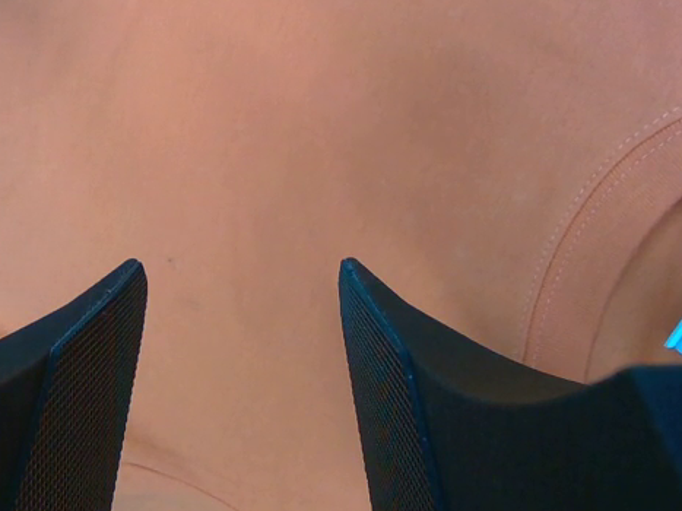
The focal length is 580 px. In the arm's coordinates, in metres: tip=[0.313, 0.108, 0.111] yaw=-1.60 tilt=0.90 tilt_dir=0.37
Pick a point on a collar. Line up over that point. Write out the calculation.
Collar: pixel (608, 209)
Going straight down, the gripper lands at: (353, 230)
Gap right in the image: about 0.090 m
Gap up in the image: about 0.011 m
Image right, in the arm's axes = (cos(yaw), sin(yaw)) = (cos(-1.60), sin(-1.60)) = (-0.029, -1.000)
Image up, in the arm's axes = (-sin(yaw), cos(yaw)) = (1.000, -0.029)
Move = gap right * image right + gap up * image up = 0.090 * (-0.029, -1.000) + 0.011 * (1.000, -0.029) = (0.008, -0.090) m
Target = tip + move = (0.313, 0.108) + (0.008, -0.090) = (0.321, 0.018) m
Distance to move = sqrt(0.008^2 + (-0.090)^2) = 0.090 m
Lined up already (within 0.02 m)? 0.090 >= 0.02, so no
